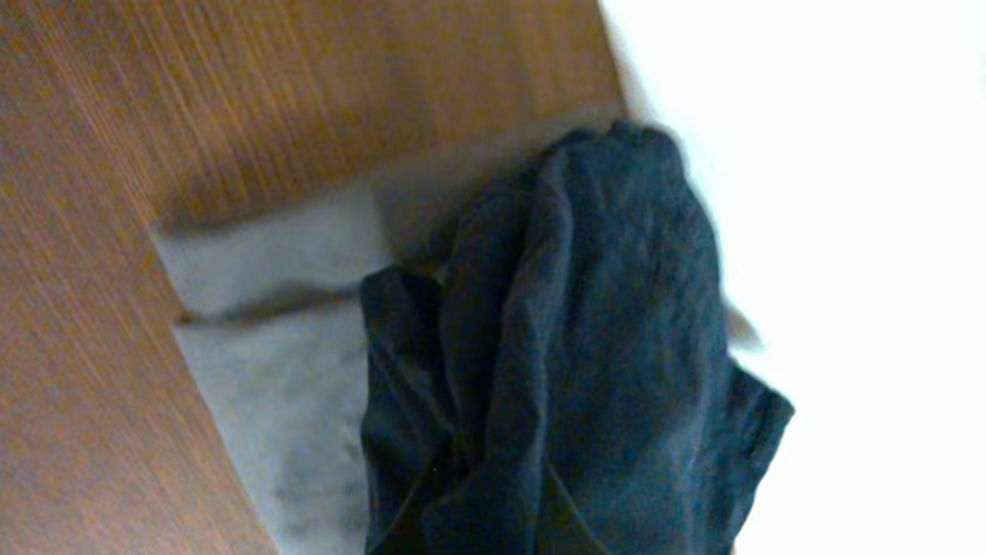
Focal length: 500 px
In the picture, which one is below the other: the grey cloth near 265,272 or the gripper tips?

the gripper tips

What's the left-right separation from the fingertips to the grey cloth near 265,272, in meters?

left: 0.088

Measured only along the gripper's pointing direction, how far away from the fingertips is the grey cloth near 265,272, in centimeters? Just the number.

10.4

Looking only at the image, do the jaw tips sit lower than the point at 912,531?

no

